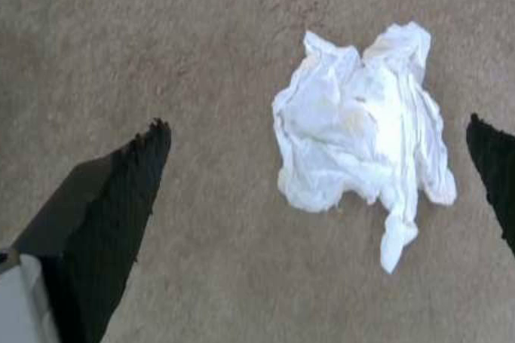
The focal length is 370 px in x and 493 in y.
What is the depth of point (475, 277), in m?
0.217
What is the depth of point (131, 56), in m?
0.260
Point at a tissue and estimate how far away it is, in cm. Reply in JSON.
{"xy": [363, 128], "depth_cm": 21.6}
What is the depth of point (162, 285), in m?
0.239
